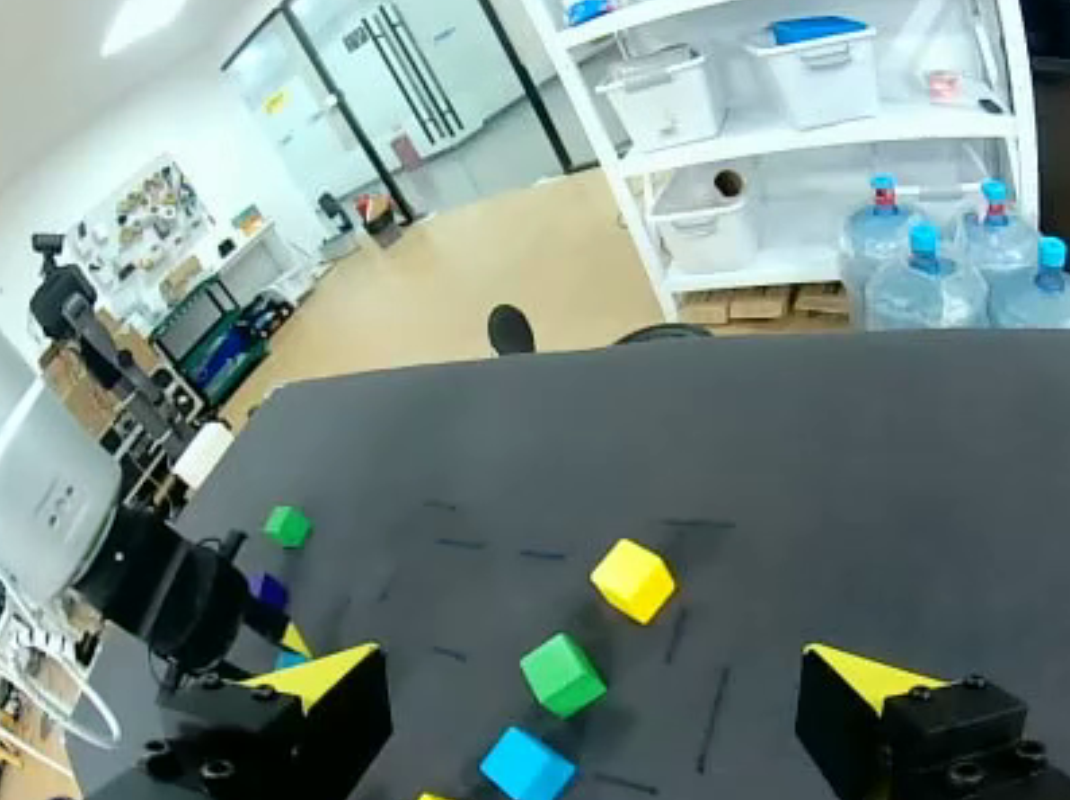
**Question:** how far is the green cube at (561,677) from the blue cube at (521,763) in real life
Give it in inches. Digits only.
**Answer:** 2.0

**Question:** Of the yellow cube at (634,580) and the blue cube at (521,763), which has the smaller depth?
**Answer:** blue cube

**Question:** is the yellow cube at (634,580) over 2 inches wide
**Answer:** no

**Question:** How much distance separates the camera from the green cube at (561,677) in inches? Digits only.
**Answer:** 10.8

